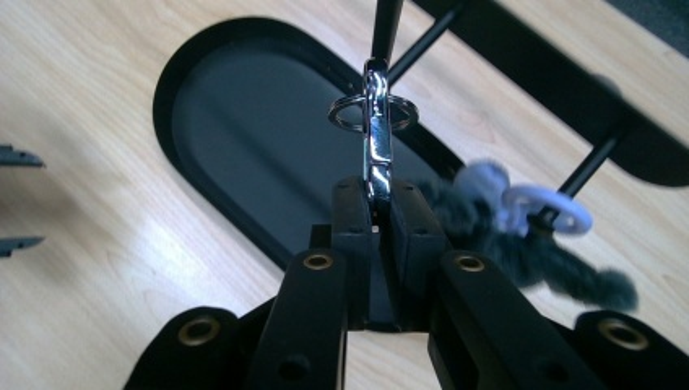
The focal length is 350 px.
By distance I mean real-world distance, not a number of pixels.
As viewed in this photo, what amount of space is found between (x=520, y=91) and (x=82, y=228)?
0.394 meters

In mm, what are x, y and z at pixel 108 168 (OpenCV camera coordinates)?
(-202, -23, 300)

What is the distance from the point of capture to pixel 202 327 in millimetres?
61

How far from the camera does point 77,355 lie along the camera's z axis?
10.93 inches

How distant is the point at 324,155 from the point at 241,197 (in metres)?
0.077

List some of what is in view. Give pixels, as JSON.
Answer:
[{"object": "pale ring", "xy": [546, 208]}, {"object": "shiny metal clip", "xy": [374, 142]}, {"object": "small metal ring", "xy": [413, 109]}, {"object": "fuzzy grey toy", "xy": [520, 244]}]

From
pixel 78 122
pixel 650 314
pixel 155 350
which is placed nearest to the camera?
pixel 155 350

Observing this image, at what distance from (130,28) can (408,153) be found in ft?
0.904

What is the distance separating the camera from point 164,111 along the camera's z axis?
0.291m

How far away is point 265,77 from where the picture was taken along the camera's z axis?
30.8 centimetres

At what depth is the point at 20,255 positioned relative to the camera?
0.290 metres

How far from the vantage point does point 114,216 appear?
294 millimetres

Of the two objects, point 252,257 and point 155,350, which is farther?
point 252,257

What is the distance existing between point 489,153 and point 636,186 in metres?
0.127

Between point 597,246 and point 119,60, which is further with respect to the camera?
point 119,60

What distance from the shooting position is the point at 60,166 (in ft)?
0.988

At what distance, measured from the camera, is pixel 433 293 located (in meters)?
0.078

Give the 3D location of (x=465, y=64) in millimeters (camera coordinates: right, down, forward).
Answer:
(109, -117, 314)
